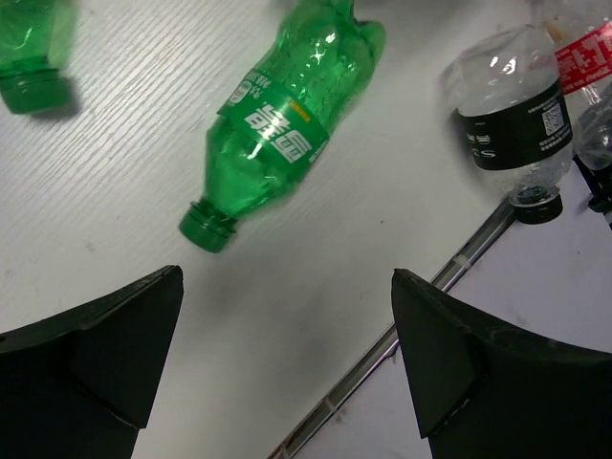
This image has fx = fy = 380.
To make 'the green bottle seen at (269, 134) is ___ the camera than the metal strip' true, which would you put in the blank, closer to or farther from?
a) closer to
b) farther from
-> a
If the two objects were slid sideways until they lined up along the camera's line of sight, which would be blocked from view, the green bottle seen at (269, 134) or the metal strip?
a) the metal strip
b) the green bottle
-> a
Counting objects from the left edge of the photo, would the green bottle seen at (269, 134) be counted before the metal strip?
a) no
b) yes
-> b
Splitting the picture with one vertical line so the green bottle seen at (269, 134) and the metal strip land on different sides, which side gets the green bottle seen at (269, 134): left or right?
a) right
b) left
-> b
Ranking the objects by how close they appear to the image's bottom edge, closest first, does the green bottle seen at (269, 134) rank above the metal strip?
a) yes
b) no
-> b
